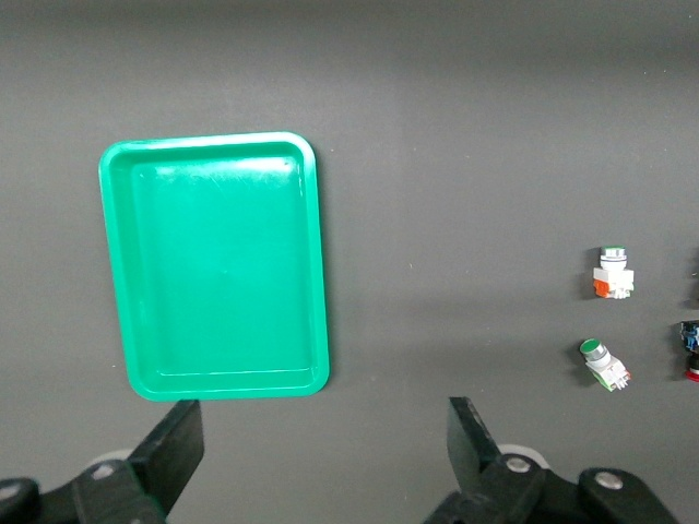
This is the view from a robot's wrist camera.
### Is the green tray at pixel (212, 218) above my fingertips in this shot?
yes

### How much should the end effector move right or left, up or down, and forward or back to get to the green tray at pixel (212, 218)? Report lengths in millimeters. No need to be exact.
left 171 mm, then up 90 mm, then forward 388 mm

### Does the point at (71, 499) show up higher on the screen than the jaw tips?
no

